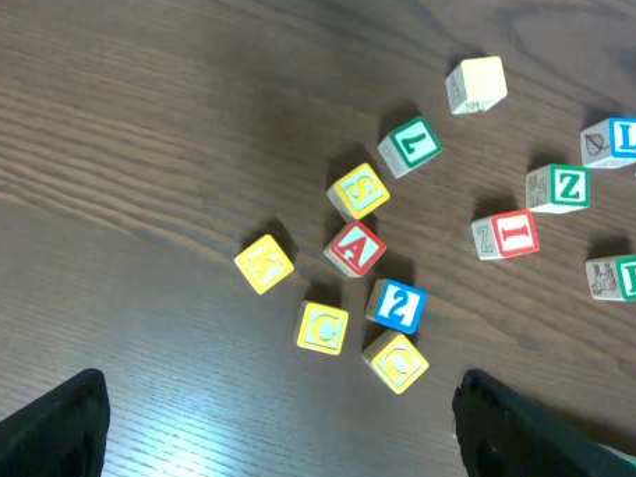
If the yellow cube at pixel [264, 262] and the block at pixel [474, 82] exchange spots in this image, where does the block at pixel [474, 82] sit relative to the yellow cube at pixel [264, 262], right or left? left
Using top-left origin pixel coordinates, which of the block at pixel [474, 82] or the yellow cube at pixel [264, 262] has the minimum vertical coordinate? the block
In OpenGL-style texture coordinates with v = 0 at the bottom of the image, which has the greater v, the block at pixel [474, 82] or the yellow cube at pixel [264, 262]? the block
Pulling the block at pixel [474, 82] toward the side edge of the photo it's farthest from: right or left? left
